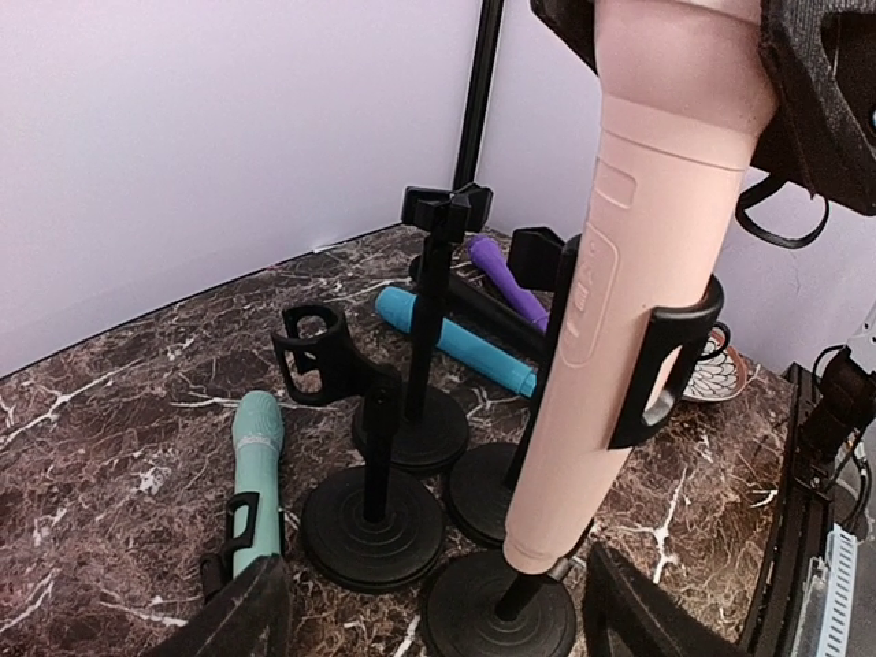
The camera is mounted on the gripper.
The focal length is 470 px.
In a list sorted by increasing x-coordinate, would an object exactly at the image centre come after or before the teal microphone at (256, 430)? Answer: after
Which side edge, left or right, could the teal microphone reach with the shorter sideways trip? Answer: left
